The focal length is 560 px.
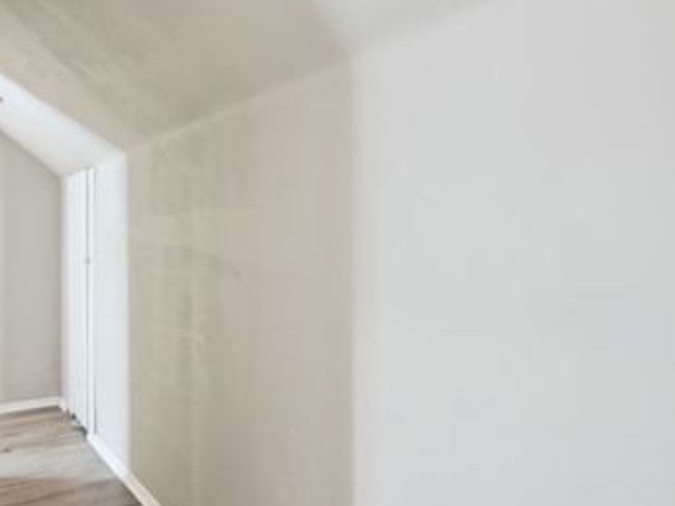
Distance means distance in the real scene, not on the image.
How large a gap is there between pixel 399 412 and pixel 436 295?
0.31 metres

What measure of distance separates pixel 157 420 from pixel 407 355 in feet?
5.68

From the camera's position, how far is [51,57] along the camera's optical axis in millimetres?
2153

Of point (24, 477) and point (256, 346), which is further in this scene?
point (24, 477)

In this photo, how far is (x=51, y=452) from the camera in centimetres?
336

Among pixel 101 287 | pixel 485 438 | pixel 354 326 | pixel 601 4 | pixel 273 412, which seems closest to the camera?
pixel 601 4

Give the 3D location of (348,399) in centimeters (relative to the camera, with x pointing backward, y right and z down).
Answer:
(-150, 2, 39)

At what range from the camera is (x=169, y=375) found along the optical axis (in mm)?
2470

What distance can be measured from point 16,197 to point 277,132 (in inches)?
133

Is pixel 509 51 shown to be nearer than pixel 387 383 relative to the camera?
Yes

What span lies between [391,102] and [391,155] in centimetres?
13

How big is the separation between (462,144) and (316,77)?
55 cm

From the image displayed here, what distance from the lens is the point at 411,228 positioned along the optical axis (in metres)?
1.32

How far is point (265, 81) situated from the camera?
66.7 inches

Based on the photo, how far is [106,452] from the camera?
325cm

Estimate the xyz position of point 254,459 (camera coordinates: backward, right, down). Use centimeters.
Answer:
(-191, -30, 72)

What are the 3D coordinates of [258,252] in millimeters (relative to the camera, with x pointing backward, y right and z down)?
(-1836, -274, -3)

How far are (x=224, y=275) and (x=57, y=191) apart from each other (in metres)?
3.06

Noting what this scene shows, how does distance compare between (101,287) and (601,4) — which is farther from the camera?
(101,287)

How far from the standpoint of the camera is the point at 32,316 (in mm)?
4237

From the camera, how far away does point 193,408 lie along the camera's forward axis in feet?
7.51

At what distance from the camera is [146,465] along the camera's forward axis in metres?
2.73

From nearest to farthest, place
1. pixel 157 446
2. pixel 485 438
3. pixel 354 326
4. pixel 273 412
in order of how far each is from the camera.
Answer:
pixel 485 438 < pixel 354 326 < pixel 273 412 < pixel 157 446
